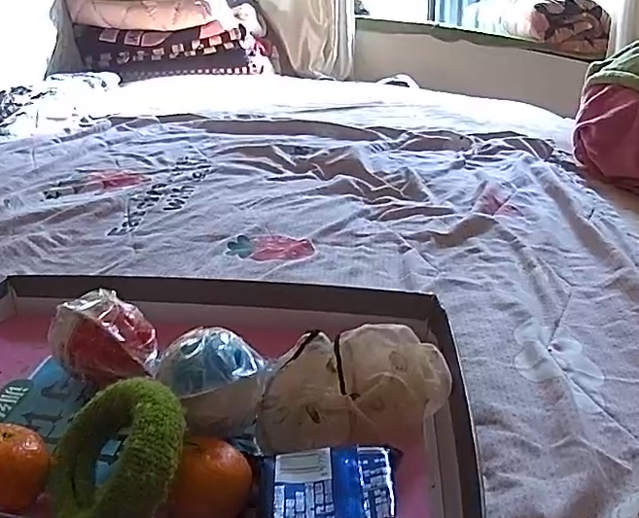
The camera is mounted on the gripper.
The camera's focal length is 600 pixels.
what is distance of the point at (5, 106) to the camera
Reply in plain English.
The range from the camera to the point at (5, 106) is 1.26 m.
Figure out whether the point at (69, 0) or the point at (89, 121) is nearer the camera. Reply in plain English.
Checking the point at (89, 121) against the point at (69, 0), the one with less depth is the point at (89, 121).
What depth would a depth sensor at the camera report for the point at (382, 311)? Reply in plain English.
The point at (382, 311) lies at roughly 0.38 m from the camera.
Identify the one closer to the camera: the point at (92, 40) or the point at (459, 123). Reply in plain English.
In the depth comparison of the point at (92, 40) and the point at (459, 123), the closer one is the point at (459, 123).
